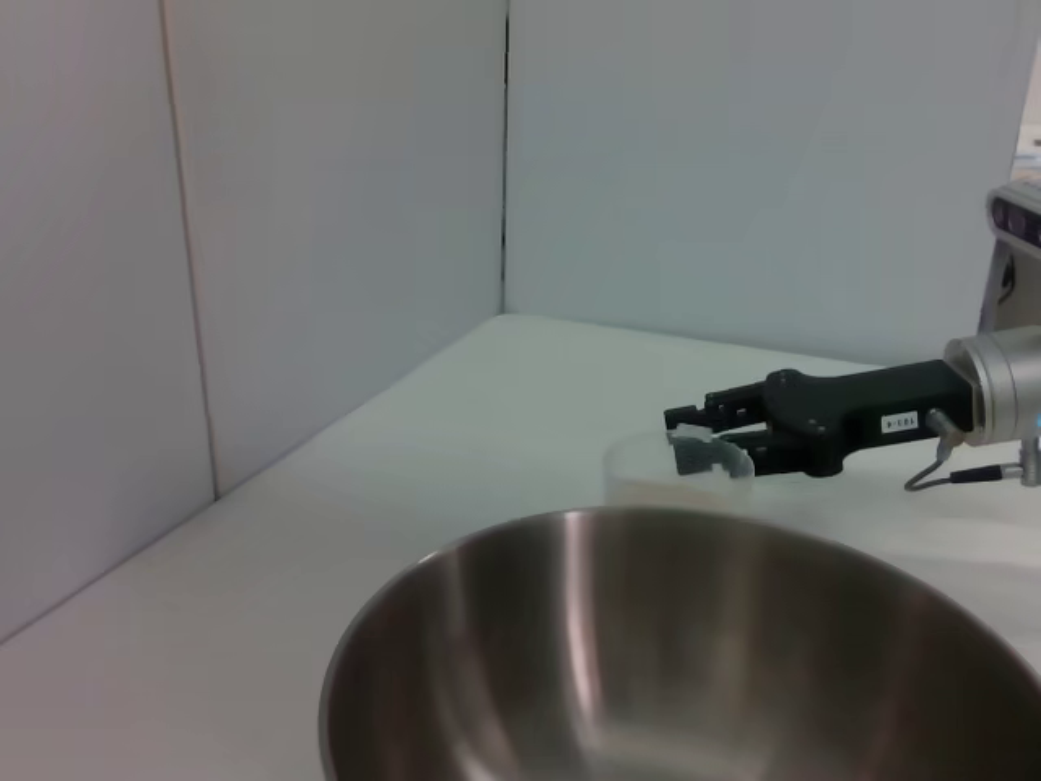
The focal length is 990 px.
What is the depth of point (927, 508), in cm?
58.4
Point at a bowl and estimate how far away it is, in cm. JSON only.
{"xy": [609, 643], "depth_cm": 40.7}
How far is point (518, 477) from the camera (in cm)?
61.3
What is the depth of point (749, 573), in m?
0.40
